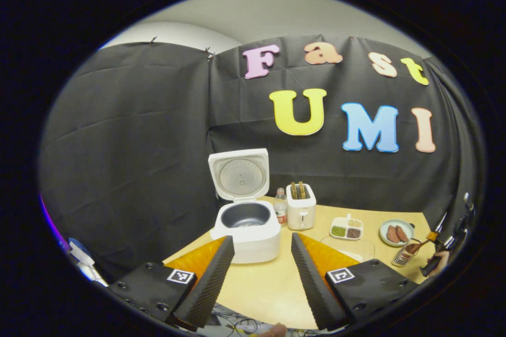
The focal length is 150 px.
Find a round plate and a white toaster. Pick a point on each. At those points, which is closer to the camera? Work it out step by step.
Round plate: at (383, 227), depth ≈ 52.3 cm
White toaster: at (300, 207), depth ≈ 64.2 cm
Compare the depths: 52.3 < 64.2
Closer: round plate
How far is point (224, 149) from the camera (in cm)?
119.2
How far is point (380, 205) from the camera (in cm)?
76.8
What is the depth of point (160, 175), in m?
0.791
